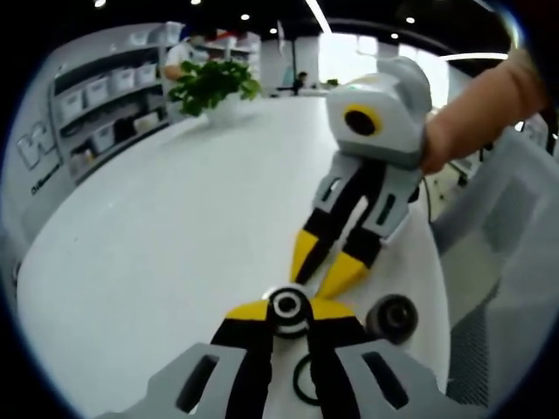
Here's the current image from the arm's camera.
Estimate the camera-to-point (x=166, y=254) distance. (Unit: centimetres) around 18.0 cm
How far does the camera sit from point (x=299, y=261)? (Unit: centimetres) around 14.7 cm
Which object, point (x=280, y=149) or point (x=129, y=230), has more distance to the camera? point (x=280, y=149)
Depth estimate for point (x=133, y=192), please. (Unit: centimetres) around 29.9 cm
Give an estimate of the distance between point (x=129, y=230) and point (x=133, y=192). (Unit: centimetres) around 14.4 cm
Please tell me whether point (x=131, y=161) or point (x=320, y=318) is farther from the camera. point (x=131, y=161)
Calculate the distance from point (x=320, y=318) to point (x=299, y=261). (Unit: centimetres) around 6.6 cm
